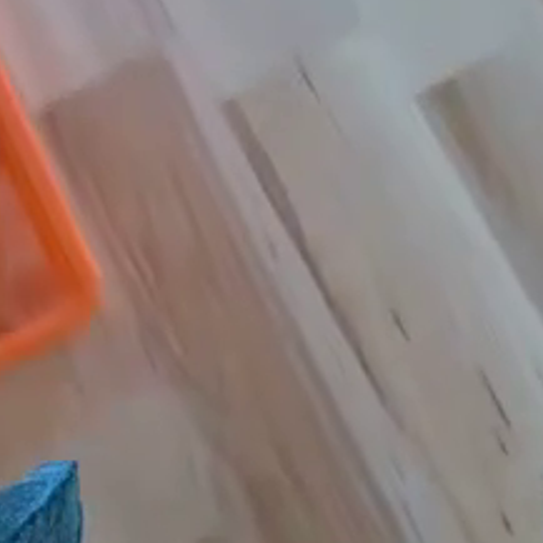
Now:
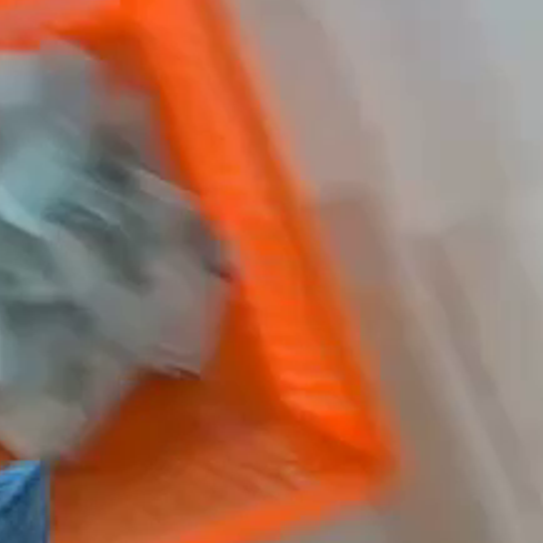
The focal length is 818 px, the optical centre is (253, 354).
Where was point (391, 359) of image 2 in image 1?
[195, 232]
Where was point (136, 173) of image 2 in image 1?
out of view
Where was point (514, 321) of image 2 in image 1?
[337, 178]
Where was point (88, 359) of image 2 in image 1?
out of view
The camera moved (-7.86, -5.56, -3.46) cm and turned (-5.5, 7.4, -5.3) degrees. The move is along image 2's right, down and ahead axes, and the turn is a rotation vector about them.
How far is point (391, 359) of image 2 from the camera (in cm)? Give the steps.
In image 1: (195, 232)
Lens distortion: small
With the camera's turn undone = (195, 232) rotated by (5.5, -7.4, 5.3) degrees = (101, 137)
Parallax in x = 101 − 391 = -290 px
Pixels from centre = 101 − 253 = -152 px
Depth = (focal length × move right − pixels from centre × move ahead) ÷ parallax = (818 × (-7.86) − (-152) × (-3.46)) ÷ (-290) = (-6429.48 − 525.92) ÷ (-290) = -6955.4 ÷ (-290) = 24.0 cm
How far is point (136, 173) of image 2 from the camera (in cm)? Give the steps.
In image 1: out of view, so can't triangulate
Estimated depth ≈ 21.2 cm
